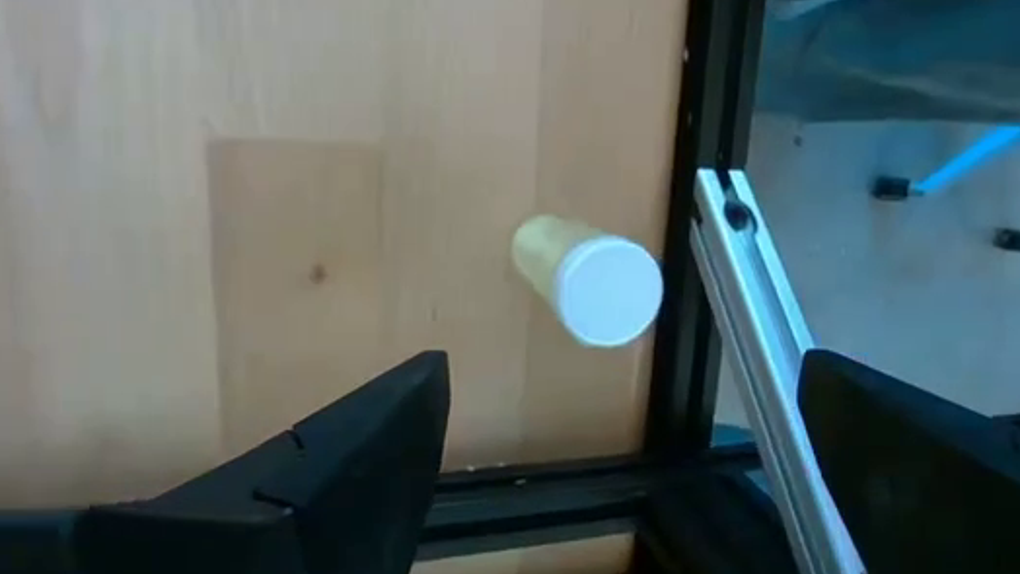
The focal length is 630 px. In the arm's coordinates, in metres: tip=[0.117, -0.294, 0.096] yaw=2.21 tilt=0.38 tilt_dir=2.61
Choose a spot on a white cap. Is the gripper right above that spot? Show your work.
White cap: pixel (606, 279)
Where the gripper would land: (482, 270)
Offset right in the image ≈ 0.016 m
Offset up in the image ≈ 0.008 m
Image right, in the arm's axes = (cos(yaw), sin(yaw)) = (cos(2.21), sin(2.21)) = (-0.597, 0.803)
Image up, in the arm's axes = (-sin(yaw), cos(yaw)) = (-0.803, -0.597)
Move = offset right · image right + offset up · image up = 0.016 · (-0.597, 0.803) + 0.008 · (-0.803, -0.597) = (-0.016, 0.008) m
Target = tip + move = (0.117, -0.294) + (-0.016, 0.008) = (0.101, -0.286) m
Distance to move = √((-0.016)² + 0.008²) = 0.018 m
Lined up (within 0.02 m)? 0.018 < 0.02, so yes
